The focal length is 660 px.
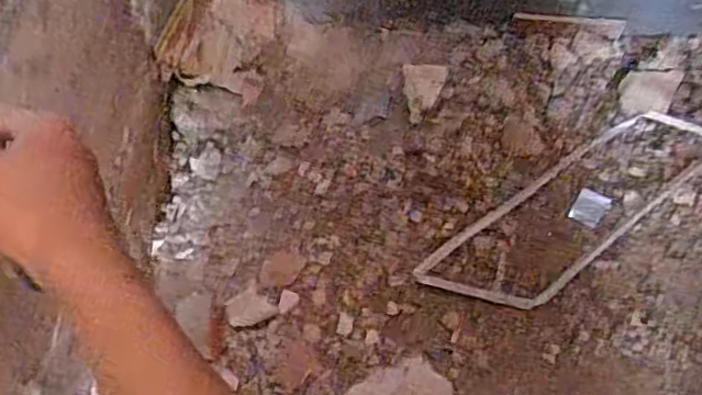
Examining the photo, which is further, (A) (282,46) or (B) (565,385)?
(A) (282,46)

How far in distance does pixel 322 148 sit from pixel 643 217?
16.12 inches

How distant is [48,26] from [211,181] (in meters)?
0.32

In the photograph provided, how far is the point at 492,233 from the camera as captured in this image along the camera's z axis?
2.570 feet

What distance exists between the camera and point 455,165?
83.1cm

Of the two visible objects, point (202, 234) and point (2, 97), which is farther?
point (202, 234)

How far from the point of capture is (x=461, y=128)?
854 mm

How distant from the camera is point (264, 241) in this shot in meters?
0.80

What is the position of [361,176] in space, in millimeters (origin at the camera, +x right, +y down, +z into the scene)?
(15, -26, 830)

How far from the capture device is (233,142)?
855mm

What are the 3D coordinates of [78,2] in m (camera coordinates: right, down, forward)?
(-0.230, -0.165, 0.590)

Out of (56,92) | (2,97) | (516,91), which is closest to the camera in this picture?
(2,97)

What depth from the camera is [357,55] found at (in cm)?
92.3

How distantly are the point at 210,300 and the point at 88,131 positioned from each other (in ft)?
0.78

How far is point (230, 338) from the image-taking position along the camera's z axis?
0.73 m

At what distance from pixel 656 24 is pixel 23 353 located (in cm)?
84.3

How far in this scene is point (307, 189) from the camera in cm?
82.7

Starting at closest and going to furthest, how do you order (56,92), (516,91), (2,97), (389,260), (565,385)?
(2,97), (56,92), (565,385), (389,260), (516,91)

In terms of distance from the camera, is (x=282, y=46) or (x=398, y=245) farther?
(x=282, y=46)

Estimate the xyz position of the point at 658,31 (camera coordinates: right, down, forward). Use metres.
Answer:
(0.424, -0.229, 0.889)

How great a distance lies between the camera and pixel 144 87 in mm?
729

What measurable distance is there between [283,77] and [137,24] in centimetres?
22.9

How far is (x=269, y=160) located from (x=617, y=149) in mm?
452
